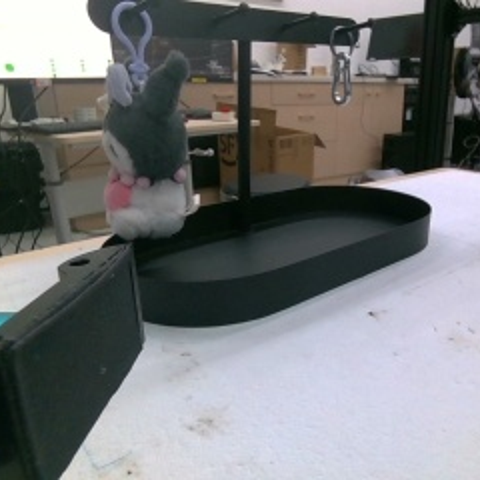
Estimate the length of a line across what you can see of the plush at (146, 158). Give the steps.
True size ≈ 10.7 cm
Opposite edges: (145, 81), (149, 237)
Size in the image = √((149 - 145)² + (237 - 81)²) = 156 px
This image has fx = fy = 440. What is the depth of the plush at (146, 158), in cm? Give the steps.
Distance = focal length · true size / size in the image = 440 · 10.7 / 156 = 30.2 cm
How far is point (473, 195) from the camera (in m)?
0.571
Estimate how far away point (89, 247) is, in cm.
42.1
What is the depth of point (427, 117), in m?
1.542
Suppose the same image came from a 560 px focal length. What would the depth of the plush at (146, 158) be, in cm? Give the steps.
Distance = focal length · true size / size in the image = 560 · 10.7 / 156 = 38.4 cm
